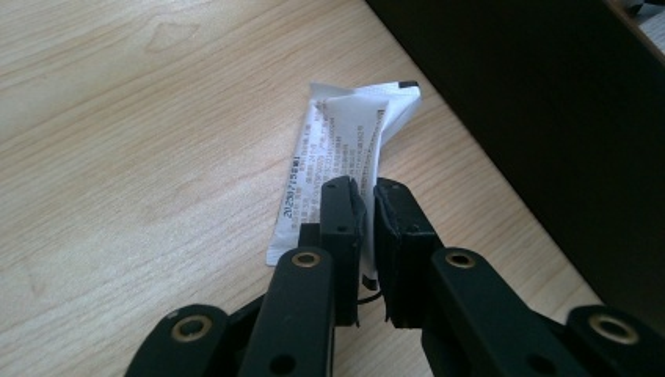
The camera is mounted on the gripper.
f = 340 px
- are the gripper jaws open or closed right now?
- The jaws are nearly closed, with just a narrow gap between them.
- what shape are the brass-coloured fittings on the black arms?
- They are round, like rings.
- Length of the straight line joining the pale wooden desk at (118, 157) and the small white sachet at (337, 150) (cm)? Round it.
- 7 cm
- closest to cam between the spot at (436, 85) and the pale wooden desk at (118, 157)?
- The pale wooden desk at (118, 157)
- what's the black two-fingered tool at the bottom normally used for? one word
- Gripping
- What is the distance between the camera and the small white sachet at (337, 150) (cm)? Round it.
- 11 cm
